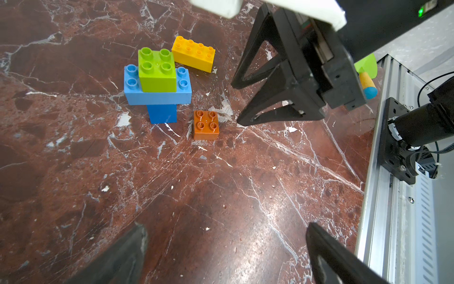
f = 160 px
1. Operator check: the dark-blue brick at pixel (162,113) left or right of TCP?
Left.
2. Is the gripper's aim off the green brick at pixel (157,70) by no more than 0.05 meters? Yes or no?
No.
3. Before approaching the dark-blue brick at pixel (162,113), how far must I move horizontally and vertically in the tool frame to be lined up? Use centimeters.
7.8 centimeters left, 2.8 centimeters up.
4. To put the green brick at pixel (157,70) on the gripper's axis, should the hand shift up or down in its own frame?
Up.
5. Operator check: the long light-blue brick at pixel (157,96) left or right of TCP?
Left.
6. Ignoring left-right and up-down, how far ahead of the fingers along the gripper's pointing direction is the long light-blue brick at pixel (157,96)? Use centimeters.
10.4 centimeters.
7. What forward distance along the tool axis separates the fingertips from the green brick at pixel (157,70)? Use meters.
0.096 meters.
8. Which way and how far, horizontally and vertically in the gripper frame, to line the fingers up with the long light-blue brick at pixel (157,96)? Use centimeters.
7.1 centimeters left, 5.2 centimeters up.
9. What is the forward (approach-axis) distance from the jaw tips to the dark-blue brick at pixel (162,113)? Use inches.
4.9 inches.
